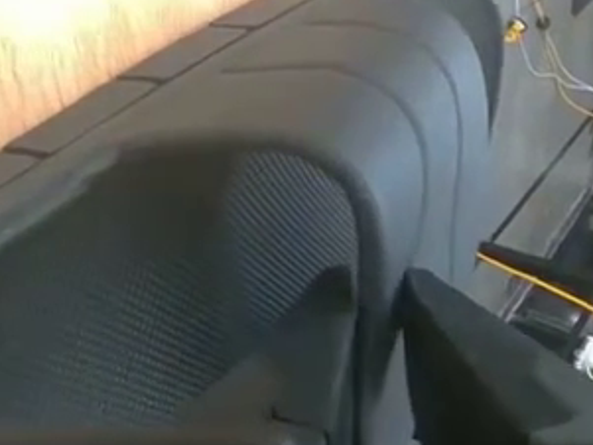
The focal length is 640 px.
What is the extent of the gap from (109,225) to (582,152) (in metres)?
4.726

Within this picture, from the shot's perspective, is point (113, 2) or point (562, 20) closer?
point (113, 2)

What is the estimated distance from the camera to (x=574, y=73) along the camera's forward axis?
3.782 meters

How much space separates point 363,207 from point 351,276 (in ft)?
0.043

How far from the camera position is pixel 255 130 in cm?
9.1

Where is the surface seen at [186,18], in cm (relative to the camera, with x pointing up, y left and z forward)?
(4.1, 2.2, 12.6)

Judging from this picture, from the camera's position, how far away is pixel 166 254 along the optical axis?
0.357 ft

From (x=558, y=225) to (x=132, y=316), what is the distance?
468.7 centimetres

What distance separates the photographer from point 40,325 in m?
0.097

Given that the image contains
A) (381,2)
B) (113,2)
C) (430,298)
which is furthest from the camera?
(381,2)

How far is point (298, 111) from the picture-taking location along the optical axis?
9.5 cm

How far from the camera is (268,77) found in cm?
10.7

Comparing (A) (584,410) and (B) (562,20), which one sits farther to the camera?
(B) (562,20)

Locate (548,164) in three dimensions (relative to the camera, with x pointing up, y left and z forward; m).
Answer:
(0.354, -1.526, 3.848)

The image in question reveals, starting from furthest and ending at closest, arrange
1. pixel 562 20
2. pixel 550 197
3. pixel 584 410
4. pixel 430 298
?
1. pixel 550 197
2. pixel 562 20
3. pixel 430 298
4. pixel 584 410

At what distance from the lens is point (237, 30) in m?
0.127

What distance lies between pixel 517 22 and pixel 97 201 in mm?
3138

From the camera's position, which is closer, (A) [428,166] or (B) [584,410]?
(B) [584,410]

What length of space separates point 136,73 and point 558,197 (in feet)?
14.711

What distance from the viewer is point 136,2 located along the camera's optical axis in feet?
0.379

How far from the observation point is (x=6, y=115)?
0.102 metres

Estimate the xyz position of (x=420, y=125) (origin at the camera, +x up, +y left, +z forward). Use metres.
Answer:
(0.017, -0.021, 0.108)
